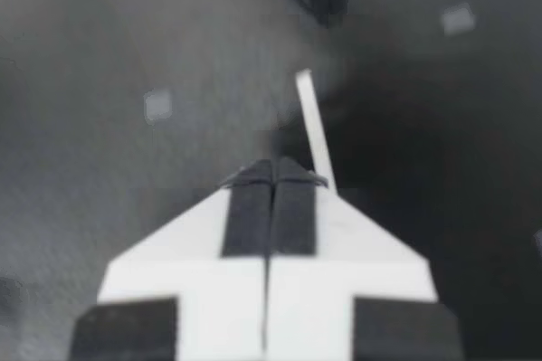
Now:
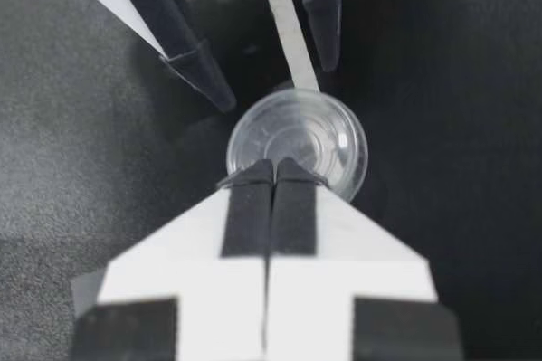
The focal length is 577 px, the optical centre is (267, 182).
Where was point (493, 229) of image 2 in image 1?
[446, 305]
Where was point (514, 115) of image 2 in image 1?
[465, 234]
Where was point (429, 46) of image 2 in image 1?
[414, 184]
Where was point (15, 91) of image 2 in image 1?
[122, 180]
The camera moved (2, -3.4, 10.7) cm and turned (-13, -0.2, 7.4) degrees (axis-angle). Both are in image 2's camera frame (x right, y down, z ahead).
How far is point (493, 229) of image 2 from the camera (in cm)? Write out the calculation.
Match in image 1: (446, 305)
Lens distortion: small
Without the rotation = (446, 305) rotated by (13, 0.2, -7.4) degrees = (451, 149)
Parallax in y = 149 - 229 = -80 px
Pixels from centre = 149 - 182 = -33 px
Depth = (focal length * move down - pixels from centre * move ahead) / parallax = (577 * (-3.4) - (-33) * 10.7) / (-80) = (-1961.8 - (-353.1)) / (-80) = -1608.7 / (-80) = 20.1 cm
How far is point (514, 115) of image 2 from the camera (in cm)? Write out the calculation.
Match in image 1: (465, 234)
Lens distortion: small
Without the rotation = (465, 234) rotated by (13, 0.2, -7.4) degrees = (466, 76)
Parallax in x = 466 - 514 = -48 px
Pixels from centre = 466 - 267 = 199 px
Depth = (focal length * move right - pixels from centre * move ahead) / parallax = (577 * 2 - 199 * 10.7) / (-48) = (1154 - 2129.3) / (-48) = -975.3 / (-48) = 20.3 cm
